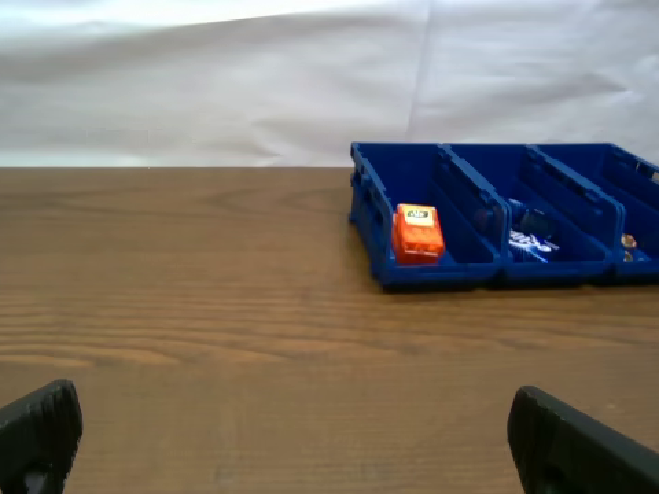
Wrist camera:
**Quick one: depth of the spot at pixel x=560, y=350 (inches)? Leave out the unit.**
14.0

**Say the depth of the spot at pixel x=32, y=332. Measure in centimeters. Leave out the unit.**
31.5

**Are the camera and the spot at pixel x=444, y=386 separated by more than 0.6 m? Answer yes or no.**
no

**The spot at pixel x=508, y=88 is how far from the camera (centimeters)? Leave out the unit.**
59.0

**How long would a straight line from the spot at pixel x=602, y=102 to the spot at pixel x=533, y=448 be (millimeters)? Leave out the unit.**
665

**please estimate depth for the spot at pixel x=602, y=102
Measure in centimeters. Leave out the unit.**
62.2

